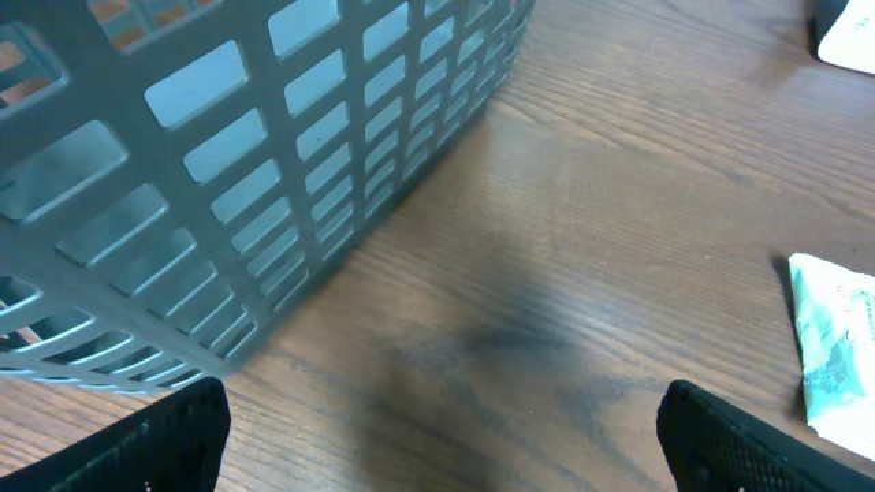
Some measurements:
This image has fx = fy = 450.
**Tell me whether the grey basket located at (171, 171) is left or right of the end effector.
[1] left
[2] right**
1

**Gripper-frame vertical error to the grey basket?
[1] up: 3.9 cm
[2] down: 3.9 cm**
1

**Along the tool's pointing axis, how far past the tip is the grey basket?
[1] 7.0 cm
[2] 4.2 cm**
2

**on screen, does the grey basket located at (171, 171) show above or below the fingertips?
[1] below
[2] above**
2

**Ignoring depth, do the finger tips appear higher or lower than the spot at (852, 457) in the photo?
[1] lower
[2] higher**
2

